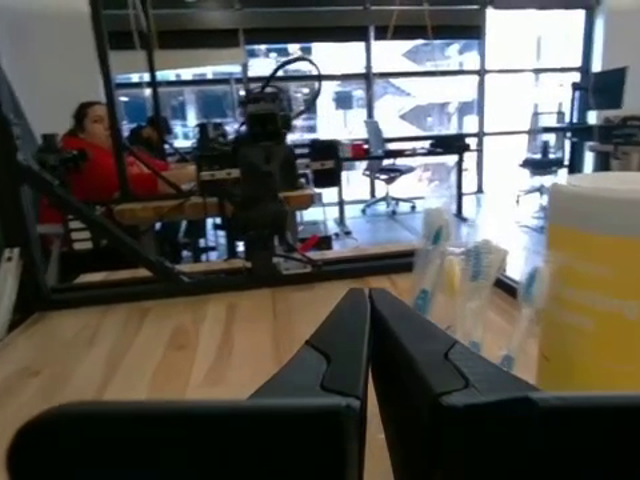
For point (199, 346) versus point (311, 274), the deeper object is point (311, 274).
Measured point to point, point (199, 346) and point (452, 379) are 53.0 centimeters apart.
From the viewpoint of this photo, point (414, 50) is 449.3 centimeters away.
